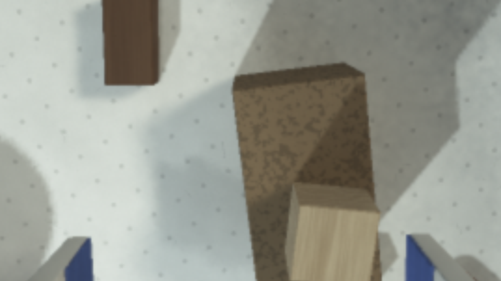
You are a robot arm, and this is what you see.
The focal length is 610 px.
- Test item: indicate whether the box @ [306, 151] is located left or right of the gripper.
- Right.
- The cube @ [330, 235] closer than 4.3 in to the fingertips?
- Yes.
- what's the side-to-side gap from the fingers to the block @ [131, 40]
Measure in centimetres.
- 5.6 cm to the left.
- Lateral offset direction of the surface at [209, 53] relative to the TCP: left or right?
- Left.
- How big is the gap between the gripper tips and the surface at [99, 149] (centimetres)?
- Around 18.5 cm.
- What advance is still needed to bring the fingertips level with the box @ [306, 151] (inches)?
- Around 4.3 in.
